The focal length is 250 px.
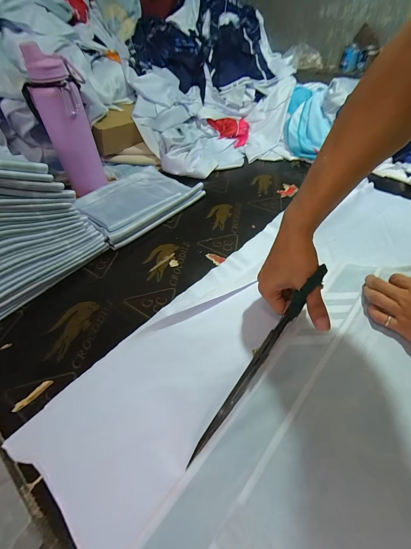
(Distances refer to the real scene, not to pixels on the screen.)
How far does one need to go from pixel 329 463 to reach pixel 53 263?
49.7 centimetres

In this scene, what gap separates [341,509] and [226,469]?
11.9cm

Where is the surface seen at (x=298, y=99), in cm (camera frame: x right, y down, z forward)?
(31.7, -59.6, 86.1)

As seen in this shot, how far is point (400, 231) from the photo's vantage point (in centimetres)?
53.6

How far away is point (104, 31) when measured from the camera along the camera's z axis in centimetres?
78.9

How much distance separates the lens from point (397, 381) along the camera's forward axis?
12.81 inches

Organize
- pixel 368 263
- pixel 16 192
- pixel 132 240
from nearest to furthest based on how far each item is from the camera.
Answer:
1. pixel 16 192
2. pixel 368 263
3. pixel 132 240

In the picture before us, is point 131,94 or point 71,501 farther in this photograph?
point 131,94

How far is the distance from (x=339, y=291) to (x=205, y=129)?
2.257ft

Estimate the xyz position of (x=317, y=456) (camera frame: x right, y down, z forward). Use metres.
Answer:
(0.125, 0.203, 0.282)

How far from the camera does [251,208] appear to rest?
24.95 inches

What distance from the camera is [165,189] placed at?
26.73 inches

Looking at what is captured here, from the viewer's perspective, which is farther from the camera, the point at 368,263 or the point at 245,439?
the point at 368,263

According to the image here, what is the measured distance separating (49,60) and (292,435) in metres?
0.711

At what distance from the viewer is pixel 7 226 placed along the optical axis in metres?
0.387

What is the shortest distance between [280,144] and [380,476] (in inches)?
34.71

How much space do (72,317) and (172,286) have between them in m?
0.172

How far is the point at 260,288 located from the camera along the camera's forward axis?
375mm

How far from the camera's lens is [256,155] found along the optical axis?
829 millimetres

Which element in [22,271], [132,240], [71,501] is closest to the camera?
[71,501]

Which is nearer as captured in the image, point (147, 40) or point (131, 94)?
point (131, 94)

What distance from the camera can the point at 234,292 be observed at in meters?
0.438

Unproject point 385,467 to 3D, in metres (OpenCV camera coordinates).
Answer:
(0.195, 0.209, 0.275)
